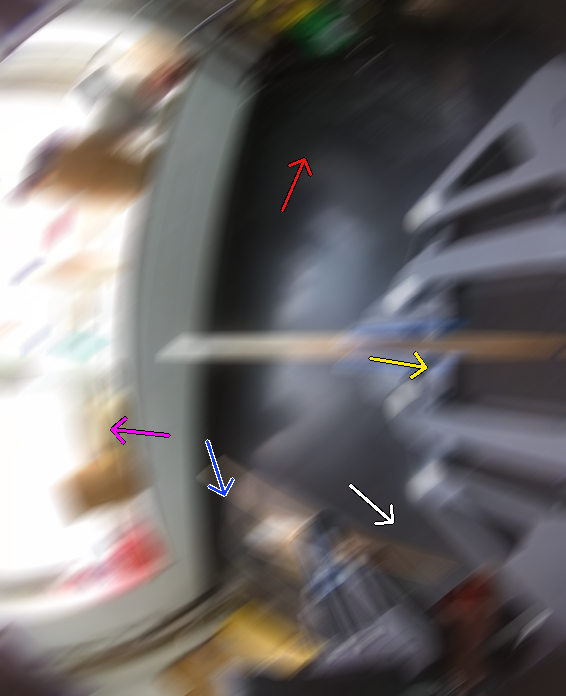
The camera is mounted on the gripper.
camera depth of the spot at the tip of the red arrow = 12.7 inches
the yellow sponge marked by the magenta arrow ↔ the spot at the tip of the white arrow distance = 17.1 inches
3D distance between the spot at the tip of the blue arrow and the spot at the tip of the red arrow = 25.2 inches
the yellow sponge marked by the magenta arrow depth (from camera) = 13.4 inches
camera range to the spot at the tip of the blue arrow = 19.8 inches
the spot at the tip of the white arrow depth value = 11.3 inches
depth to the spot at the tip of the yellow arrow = 2.8 inches
